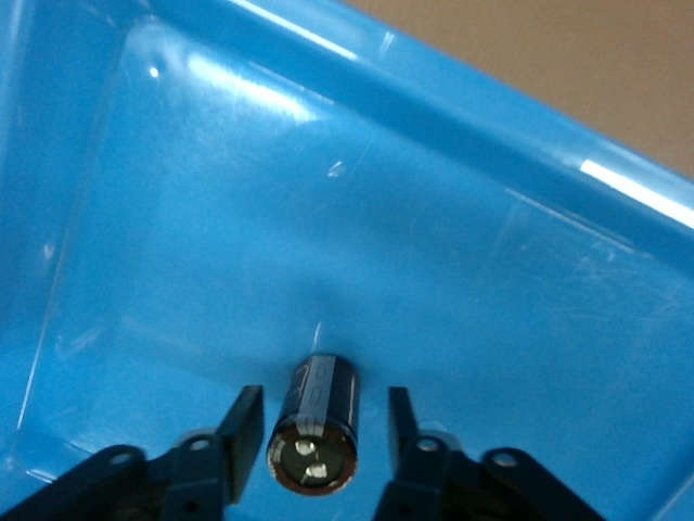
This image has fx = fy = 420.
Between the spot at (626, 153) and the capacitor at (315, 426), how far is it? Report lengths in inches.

5.1 in

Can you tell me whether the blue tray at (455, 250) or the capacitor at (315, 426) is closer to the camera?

the capacitor

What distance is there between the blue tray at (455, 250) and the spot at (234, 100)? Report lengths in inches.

3.9 in

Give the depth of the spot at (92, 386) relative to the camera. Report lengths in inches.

7.4 in

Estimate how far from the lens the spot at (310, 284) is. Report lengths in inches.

6.7 in

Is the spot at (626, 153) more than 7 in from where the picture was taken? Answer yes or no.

no

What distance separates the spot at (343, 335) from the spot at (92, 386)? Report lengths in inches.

4.6 in

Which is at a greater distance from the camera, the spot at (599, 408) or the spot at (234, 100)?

the spot at (599, 408)

